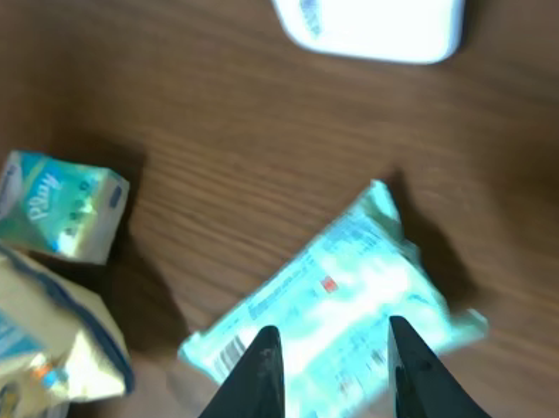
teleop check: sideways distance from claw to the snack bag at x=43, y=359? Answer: The sideways correction needed to align the end effector with the snack bag at x=43, y=359 is 121 mm to the left.
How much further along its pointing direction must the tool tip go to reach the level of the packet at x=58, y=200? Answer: Depth-wise, along the approach, the packet at x=58, y=200 lies in front of the fingers by 147 mm.
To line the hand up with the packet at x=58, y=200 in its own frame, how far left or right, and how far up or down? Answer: To center the packet at x=58, y=200 on the tool axis, the gripper moves 140 mm to the left and 33 mm down.
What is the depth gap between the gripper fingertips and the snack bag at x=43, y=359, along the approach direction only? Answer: Looking down the gripper's axis, the fingertips are behind the snack bag at x=43, y=359 by 78 mm.
